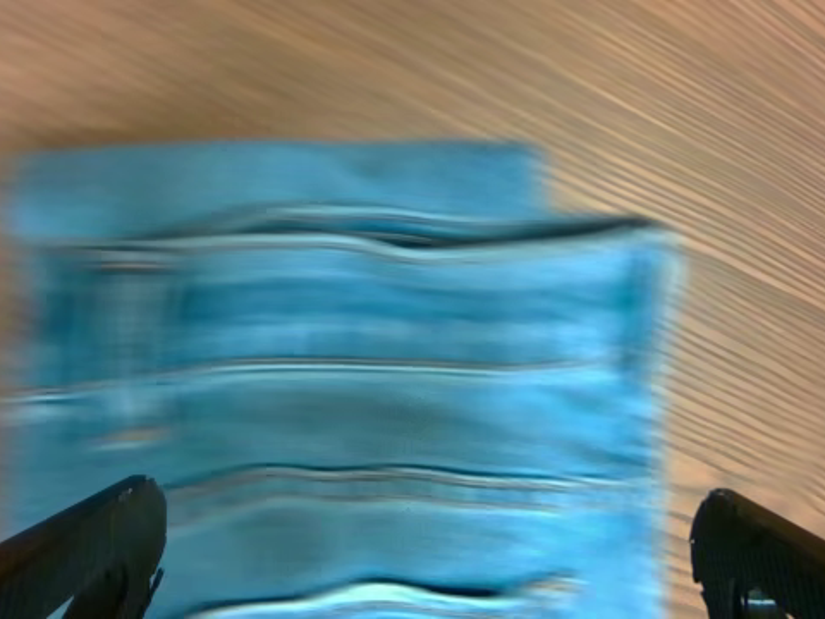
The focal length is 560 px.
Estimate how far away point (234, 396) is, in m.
0.201
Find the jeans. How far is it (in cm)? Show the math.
Location: (337, 343)
Endpoints: (7, 376), (650, 383)
Size in the image = √((650 − 7)² + (383 − 376)²) = 643 px
True size ≈ 24.2 cm
Depth = focal length × true size ÷ size in the image = 560 × 24.2 ÷ 643 = 21.1 cm
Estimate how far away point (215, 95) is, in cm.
19.8
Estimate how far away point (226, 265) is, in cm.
20.0
